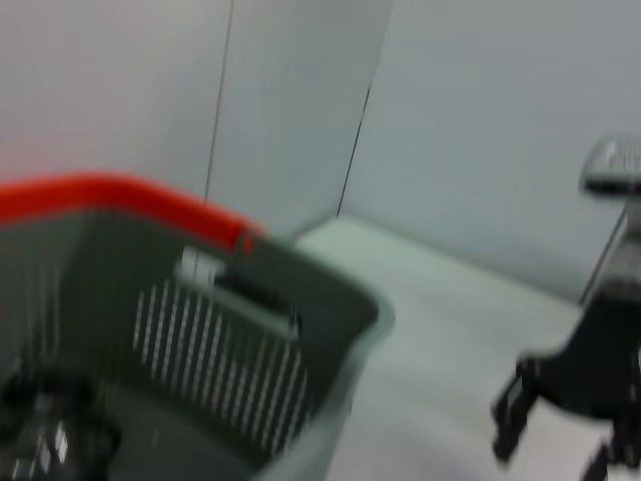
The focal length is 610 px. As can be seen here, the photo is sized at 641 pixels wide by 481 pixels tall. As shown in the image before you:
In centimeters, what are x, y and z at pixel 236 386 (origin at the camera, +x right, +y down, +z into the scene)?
(-5.6, 10.3, 44.3)

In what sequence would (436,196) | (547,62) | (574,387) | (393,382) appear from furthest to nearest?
(436,196)
(547,62)
(393,382)
(574,387)

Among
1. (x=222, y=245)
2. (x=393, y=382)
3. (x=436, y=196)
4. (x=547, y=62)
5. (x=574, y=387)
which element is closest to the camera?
(x=574, y=387)

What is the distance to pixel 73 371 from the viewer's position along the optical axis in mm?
479

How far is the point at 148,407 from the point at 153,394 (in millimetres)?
13

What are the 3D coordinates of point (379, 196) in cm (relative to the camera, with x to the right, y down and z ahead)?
(9.9, -7.2, 92.7)

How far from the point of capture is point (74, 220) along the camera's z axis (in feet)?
1.40

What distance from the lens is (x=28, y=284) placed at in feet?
1.38

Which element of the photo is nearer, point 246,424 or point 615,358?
point 615,358

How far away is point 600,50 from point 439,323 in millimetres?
376

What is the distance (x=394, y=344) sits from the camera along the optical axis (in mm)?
678

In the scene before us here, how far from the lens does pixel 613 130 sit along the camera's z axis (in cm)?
75.4

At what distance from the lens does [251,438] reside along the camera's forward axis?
0.45 m

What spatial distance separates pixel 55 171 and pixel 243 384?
20.6cm

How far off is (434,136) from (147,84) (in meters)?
0.47

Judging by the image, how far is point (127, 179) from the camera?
17.19 inches

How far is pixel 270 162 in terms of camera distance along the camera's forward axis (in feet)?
2.37

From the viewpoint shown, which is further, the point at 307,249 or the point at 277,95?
the point at 307,249

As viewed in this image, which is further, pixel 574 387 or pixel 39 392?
pixel 39 392

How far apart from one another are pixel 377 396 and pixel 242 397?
18.7 cm

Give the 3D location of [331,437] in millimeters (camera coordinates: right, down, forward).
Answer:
(8, 96, 304)

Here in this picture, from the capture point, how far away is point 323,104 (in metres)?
0.78

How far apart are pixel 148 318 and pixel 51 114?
160 mm
